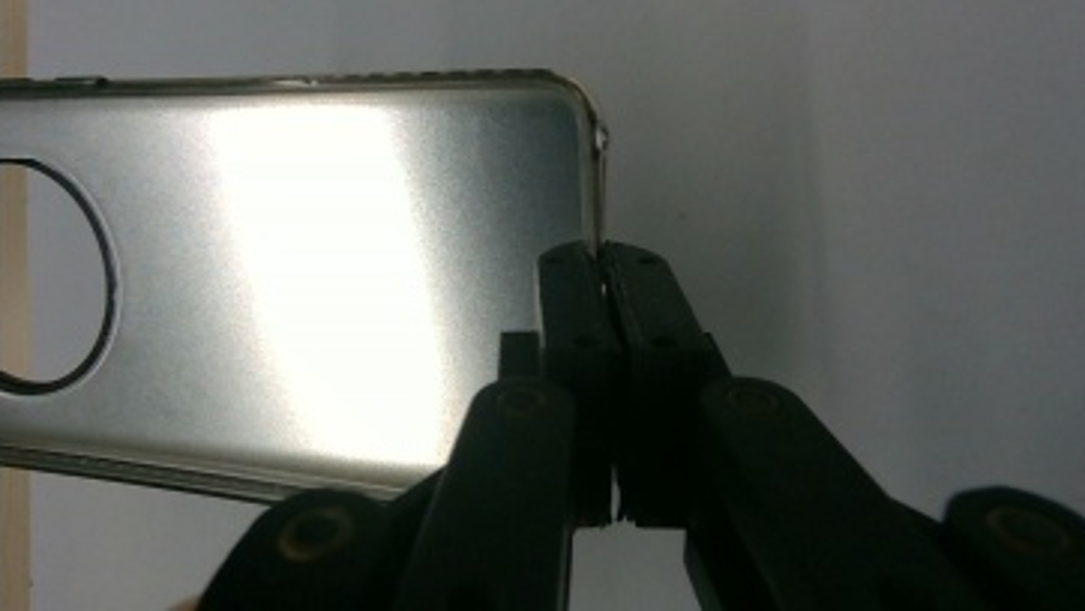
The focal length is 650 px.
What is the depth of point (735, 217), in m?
0.160
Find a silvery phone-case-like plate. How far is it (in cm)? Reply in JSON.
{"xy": [328, 214], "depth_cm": 10.3}
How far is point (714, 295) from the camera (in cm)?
16.2
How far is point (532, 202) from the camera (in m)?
0.095
